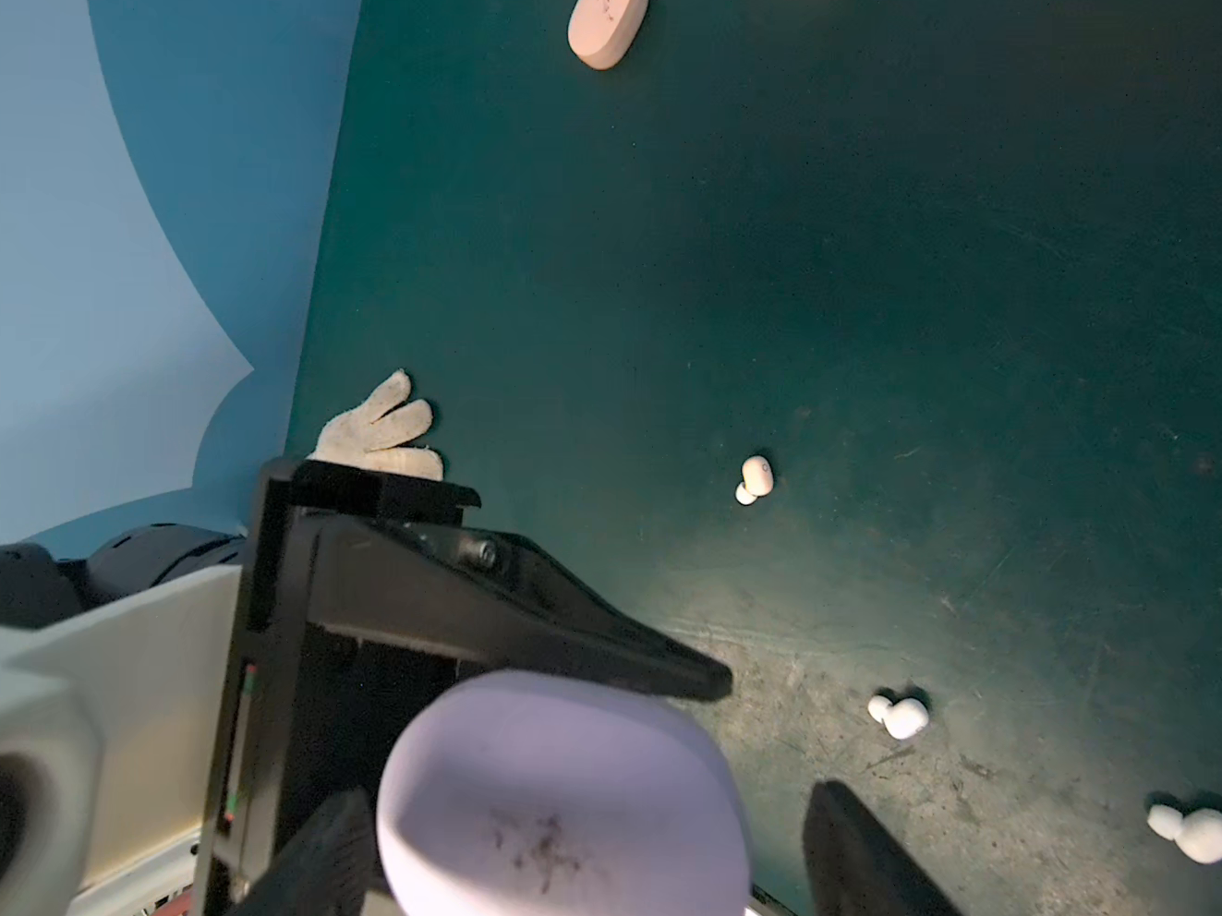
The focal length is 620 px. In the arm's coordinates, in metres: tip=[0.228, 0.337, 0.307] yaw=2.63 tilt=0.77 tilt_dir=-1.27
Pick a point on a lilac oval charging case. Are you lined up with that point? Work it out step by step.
Lilac oval charging case: pixel (559, 839)
Going straight down, the gripper lands at: (562, 816)
Offset right in the picture ≈ 0.001 m
Offset up in the picture ≈ -0.003 m
Picture right, in the arm's axes = (cos(yaw), sin(yaw)) = (cos(2.63), sin(2.63)) = (-0.872, 0.490)
Picture up, in the arm's axes = (-sin(yaw), cos(yaw)) = (-0.490, -0.872)
Move = offset right × picture right + offset up × picture up = 0.001 × (-0.872, 0.490) + (-0.003) × (-0.490, -0.872) = (0.001, 0.003) m
Goal = tip + move = (0.228, 0.337) + (0.001, 0.003) = (0.229, 0.340) m
Length of the move = √(0.001² + 0.003²) = 0.003 m
Lined up (within 0.02 m)? 0.003 < 0.02, so yes
